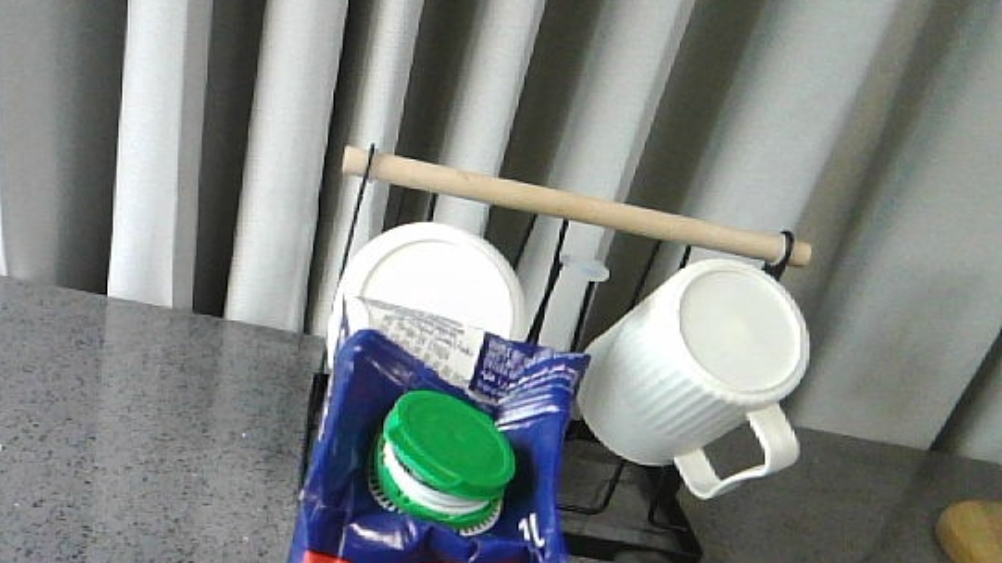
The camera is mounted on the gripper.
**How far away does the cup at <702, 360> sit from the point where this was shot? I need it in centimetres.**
41.6

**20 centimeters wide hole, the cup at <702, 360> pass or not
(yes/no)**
yes

